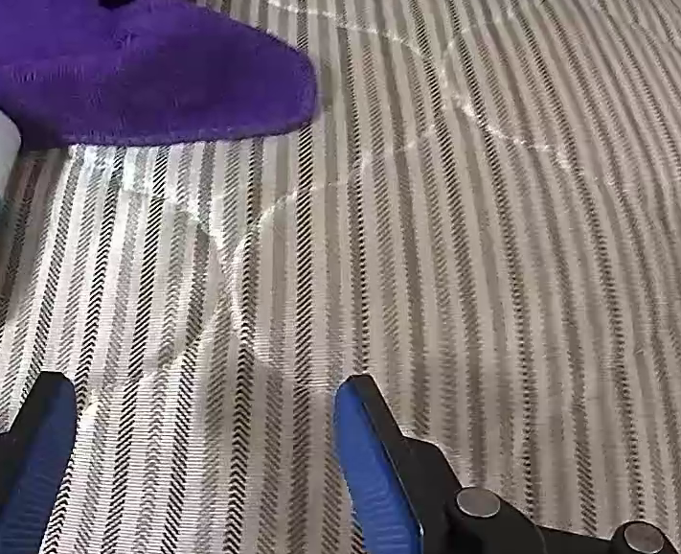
camera-to-spot at column 429, row 265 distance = 17.7 centimetres
the spot at column 439, row 19 / the spot at column 210, row 147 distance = 11.2 centimetres
the spot at column 440, row 130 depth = 20.0 centimetres
measured distance the spot at column 429, row 265 to the spot at column 215, row 363 = 7.0 centimetres
lens-to-spot at column 210, row 147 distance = 19.2 centimetres
line length the spot at column 440, row 130 to the spot at column 262, row 408 = 11.1 centimetres
farther object (the spot at column 262, row 408 | the spot at column 439, row 19) = the spot at column 439, row 19
